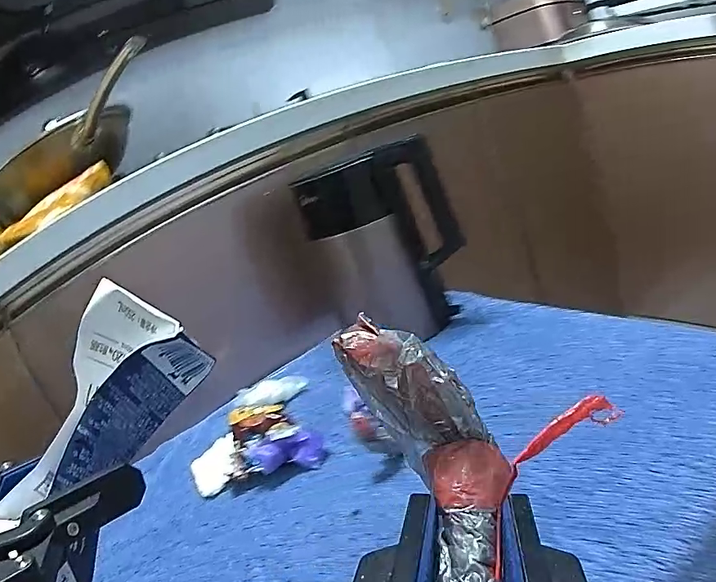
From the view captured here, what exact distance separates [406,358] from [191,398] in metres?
0.615

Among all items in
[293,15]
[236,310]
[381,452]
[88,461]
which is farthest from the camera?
[293,15]

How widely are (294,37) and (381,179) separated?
96.2 cm

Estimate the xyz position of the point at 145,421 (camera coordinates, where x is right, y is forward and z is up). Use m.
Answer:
(-0.095, 0.201, -0.052)

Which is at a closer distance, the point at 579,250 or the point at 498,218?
the point at 498,218

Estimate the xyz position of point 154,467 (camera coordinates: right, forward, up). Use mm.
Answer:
(-278, 596, -214)

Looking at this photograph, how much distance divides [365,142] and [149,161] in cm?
64.9

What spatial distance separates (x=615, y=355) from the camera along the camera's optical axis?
16.13 inches

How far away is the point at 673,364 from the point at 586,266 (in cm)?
77.5

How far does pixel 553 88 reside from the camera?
3.270ft

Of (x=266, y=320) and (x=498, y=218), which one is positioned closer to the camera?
(x=266, y=320)

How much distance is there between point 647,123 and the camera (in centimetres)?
90.7

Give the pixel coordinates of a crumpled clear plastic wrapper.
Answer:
(418,403)

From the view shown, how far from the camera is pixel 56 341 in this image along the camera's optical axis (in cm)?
57.7

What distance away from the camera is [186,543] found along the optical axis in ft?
1.356

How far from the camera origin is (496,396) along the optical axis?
43.3 cm

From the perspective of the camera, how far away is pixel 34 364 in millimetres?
562

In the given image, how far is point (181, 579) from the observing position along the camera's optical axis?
1.200 ft
